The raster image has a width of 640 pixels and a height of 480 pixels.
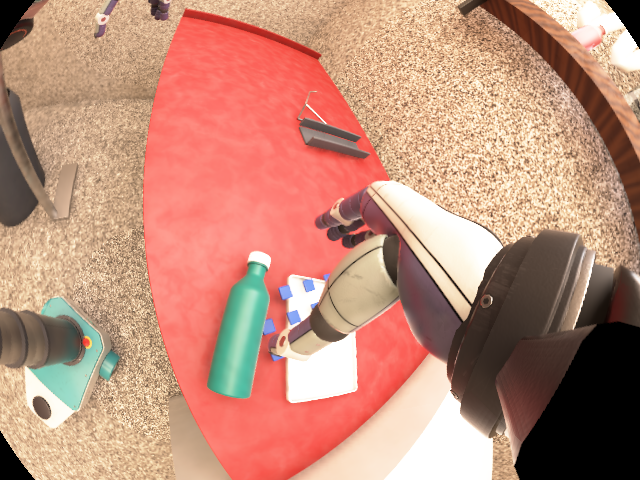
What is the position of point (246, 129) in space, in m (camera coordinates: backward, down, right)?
(-0.468, -0.262, -0.174)

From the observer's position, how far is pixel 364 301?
0.084m

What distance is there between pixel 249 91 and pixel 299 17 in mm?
1220

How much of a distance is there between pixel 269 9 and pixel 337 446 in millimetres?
2028

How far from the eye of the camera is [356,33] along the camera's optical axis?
36.69 inches

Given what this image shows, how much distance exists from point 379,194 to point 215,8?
1.691m

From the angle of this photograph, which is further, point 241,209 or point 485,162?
point 485,162

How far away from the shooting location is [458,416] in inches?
13.14

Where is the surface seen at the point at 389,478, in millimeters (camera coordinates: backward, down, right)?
(-182, 349, 102)

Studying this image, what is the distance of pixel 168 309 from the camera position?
251mm

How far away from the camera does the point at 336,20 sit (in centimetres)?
100.8

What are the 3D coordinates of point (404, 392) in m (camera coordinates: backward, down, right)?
(-0.420, 0.361, 0.200)

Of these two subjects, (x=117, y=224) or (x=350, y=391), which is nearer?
(x=350, y=391)

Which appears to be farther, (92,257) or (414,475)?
(92,257)

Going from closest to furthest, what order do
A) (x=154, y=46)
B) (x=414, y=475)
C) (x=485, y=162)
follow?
(x=414, y=475)
(x=485, y=162)
(x=154, y=46)

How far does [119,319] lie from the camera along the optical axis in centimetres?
70.6

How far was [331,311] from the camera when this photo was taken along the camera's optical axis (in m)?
0.093

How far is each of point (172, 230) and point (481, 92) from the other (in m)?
1.067

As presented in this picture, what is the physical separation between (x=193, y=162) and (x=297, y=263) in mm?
277

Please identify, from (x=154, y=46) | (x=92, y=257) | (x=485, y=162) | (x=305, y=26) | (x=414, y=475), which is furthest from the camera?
(x=305, y=26)

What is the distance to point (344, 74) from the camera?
1.058m

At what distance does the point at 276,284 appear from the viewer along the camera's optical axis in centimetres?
37.4
